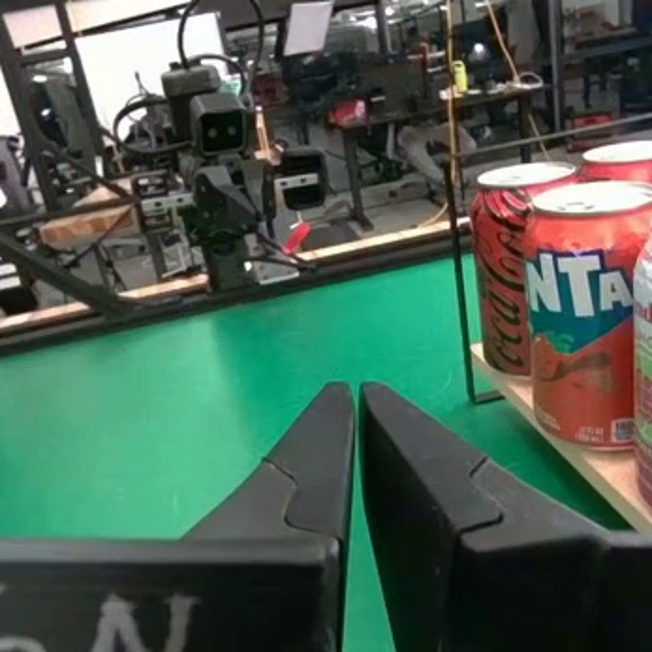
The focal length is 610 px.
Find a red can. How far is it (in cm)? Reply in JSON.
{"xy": [508, 185], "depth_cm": 33.8}
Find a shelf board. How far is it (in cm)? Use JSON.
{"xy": [604, 466], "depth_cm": 28.4}
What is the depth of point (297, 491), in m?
0.07
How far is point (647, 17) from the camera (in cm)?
373.5
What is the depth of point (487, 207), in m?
0.35
